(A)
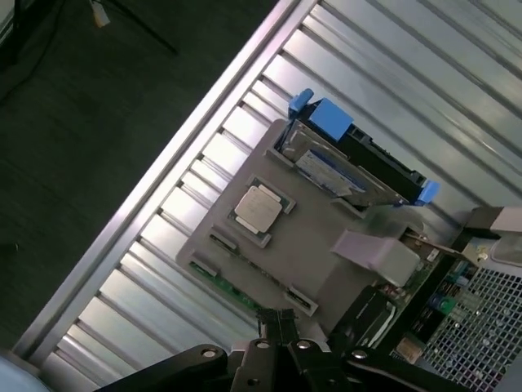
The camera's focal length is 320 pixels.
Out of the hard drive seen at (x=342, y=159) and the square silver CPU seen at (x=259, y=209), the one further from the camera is the square silver CPU.
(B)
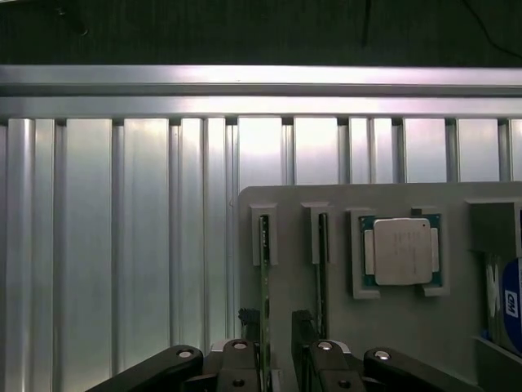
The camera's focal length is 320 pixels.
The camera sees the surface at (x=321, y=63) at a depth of 108.6 cm.
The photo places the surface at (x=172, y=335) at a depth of 22.2 cm.
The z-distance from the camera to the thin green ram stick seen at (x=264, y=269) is 19.8 cm.
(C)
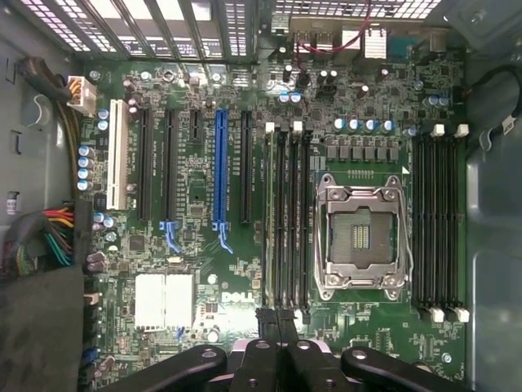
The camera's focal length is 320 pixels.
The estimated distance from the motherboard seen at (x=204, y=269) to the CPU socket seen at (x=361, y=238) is 13.1 cm.
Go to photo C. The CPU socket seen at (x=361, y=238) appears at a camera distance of 26.4 cm.
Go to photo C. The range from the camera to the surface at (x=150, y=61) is 26.6 cm.
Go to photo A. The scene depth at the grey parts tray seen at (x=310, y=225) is 37.2 cm.
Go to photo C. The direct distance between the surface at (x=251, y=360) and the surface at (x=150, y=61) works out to 25.4 cm.
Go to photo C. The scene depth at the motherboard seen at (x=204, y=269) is 26.1 cm.
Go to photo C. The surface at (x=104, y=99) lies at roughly 26.4 cm from the camera.
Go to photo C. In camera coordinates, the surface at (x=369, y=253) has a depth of 26.4 cm.
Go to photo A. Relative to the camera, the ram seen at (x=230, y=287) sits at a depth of 35.5 cm.
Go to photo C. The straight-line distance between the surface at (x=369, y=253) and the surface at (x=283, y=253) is 7.1 cm.
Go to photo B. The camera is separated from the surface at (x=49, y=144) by 22.2 cm.
